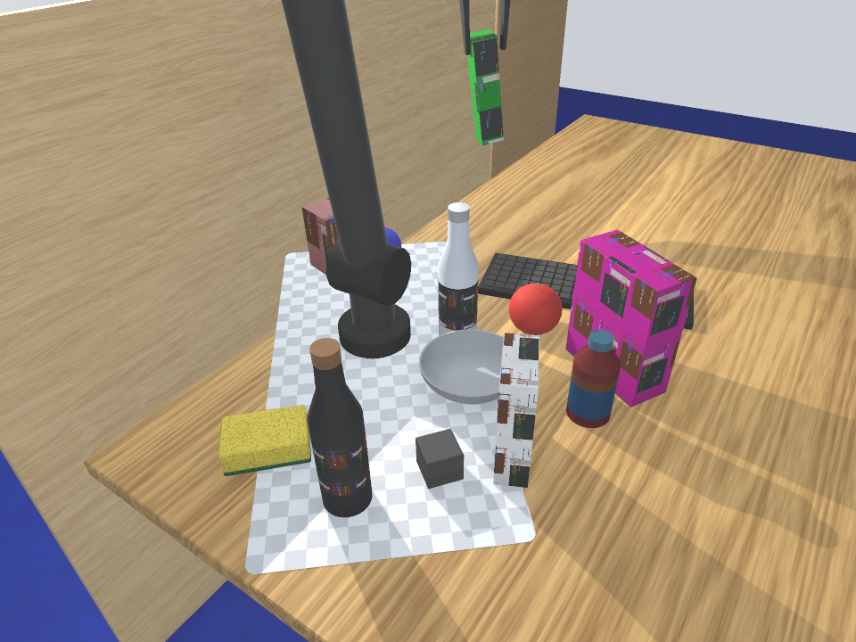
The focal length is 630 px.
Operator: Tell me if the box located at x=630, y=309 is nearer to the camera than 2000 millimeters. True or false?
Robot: True
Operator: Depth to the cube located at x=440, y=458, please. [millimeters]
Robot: Approx. 742 millimeters
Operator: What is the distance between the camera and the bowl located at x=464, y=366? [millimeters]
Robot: Approx. 942 millimeters
